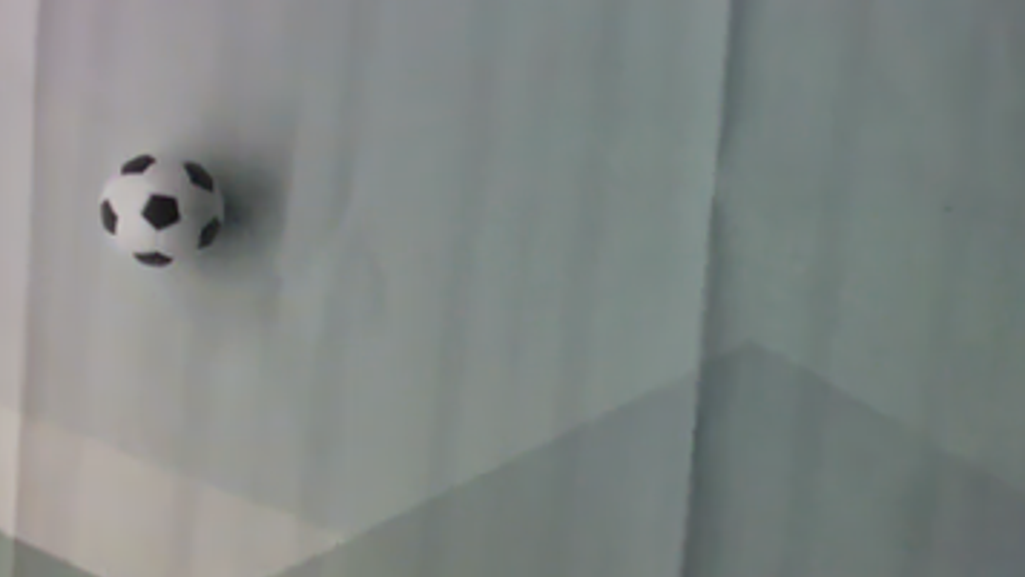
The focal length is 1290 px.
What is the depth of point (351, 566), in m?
0.426
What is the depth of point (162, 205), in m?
0.382
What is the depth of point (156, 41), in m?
0.413
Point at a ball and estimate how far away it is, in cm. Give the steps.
Location: (162, 199)
Edge pixels: (122, 167), (203, 249)
Apparent size = √((203 - 122)² + (249 - 167)²) = 115 px
Physical size ≈ 3.3 cm
Distance from the camera = focal length × physical size / apparent size = 1290 × 3.3 / 115 = 37.0 cm
